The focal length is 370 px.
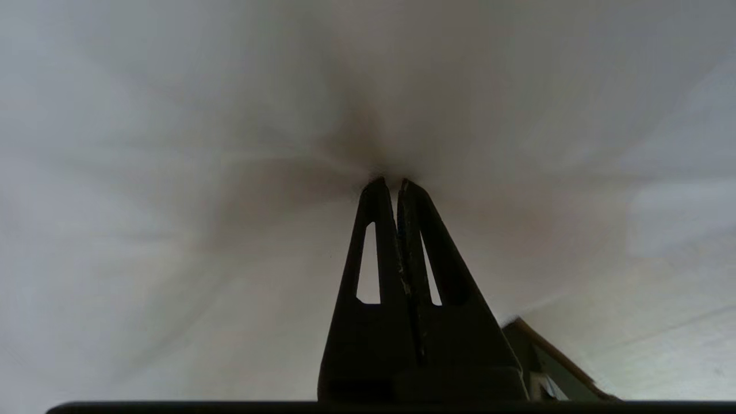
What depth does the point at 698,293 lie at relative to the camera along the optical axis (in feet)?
1.906

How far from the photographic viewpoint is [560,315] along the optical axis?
710 millimetres

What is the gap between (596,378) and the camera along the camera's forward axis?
73.6cm

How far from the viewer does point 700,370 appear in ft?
2.094

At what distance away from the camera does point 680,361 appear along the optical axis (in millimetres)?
645

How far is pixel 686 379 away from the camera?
0.656 metres

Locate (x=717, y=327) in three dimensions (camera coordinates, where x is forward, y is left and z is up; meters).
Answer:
(0.593, -0.560, -0.188)

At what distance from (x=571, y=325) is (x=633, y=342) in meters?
0.103

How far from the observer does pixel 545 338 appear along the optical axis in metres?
0.740

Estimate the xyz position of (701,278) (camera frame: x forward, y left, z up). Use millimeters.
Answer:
(570, -515, -106)

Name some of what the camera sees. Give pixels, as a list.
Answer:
- duvet [230, 144]

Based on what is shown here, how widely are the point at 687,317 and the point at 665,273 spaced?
0.291ft

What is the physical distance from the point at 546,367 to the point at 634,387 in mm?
201

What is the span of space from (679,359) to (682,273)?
0.599 feet

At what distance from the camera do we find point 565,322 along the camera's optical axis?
71.1cm
